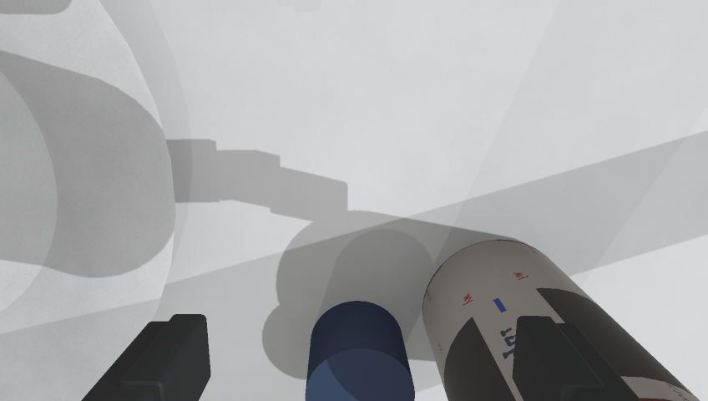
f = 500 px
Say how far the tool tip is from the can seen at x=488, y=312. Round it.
The can seen at x=488, y=312 is 0.06 m away.
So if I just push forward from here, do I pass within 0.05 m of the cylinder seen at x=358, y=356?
Yes
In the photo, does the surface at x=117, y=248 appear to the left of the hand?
Yes
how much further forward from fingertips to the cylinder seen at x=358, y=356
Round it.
About 0.06 m, forward only.
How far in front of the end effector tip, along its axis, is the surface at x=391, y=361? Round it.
The surface at x=391, y=361 is 0.06 m ahead.
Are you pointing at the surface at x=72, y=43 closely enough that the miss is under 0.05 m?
No
